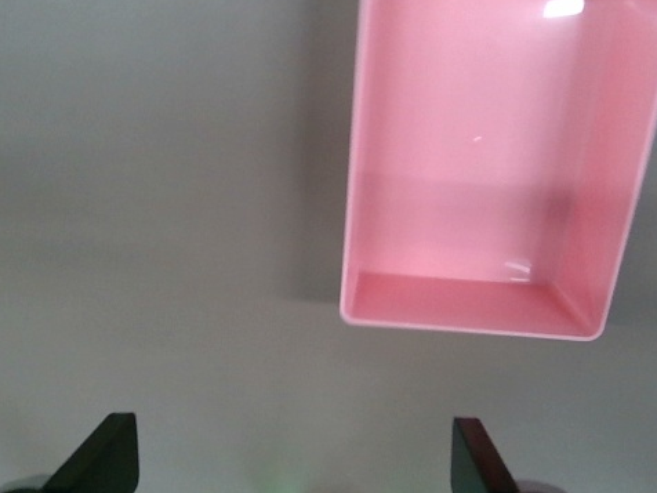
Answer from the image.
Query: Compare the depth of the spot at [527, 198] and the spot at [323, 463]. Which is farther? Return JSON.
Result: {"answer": "spot at [323, 463]"}
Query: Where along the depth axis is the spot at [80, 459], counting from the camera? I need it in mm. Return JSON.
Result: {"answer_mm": 124}
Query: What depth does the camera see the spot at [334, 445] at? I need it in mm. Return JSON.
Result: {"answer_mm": 662}
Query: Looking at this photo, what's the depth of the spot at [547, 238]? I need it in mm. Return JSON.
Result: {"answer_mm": 557}
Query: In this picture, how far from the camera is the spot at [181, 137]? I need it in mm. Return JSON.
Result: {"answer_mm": 543}
